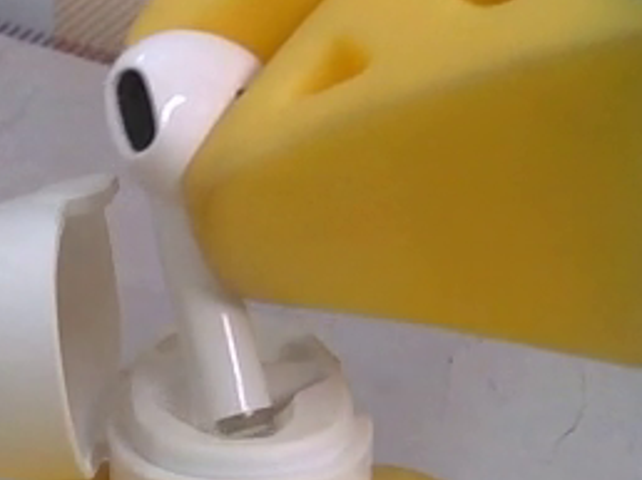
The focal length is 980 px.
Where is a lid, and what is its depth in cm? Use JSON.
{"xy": [8, 307], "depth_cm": 6.6}
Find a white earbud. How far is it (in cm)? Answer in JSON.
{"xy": [172, 88], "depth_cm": 7.2}
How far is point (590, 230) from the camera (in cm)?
6.5
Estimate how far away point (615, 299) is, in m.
0.068
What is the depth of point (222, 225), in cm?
7.1
